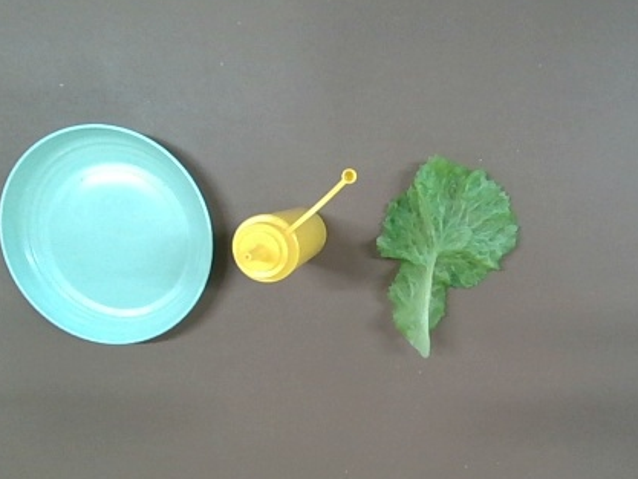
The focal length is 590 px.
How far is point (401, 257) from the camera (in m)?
0.533
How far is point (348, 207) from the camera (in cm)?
54.3
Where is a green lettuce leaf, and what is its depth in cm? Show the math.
Position in the image: (449, 230)
Edges: (392, 300), (491, 180)
Apparent span = sqrt((491 - 392)**2 + (300 - 180)**2) = 156 px
Actual span ~ 13.8 cm
Depth = focal length * actual span / apparent span = 590 * 13.8 / 156 = 52.2 cm
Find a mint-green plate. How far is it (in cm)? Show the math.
Position in the image: (106, 231)
Edges: (25, 153), (186, 315)
Apparent span = sqrt((186 - 25)**2 + (315 - 153)**2) = 228 px
Actual span ~ 19.9 cm
Depth = focal length * actual span / apparent span = 590 * 19.9 / 228 = 51.5 cm
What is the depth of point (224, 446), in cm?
60.4
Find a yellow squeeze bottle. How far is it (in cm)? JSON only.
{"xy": [276, 242], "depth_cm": 39.9}
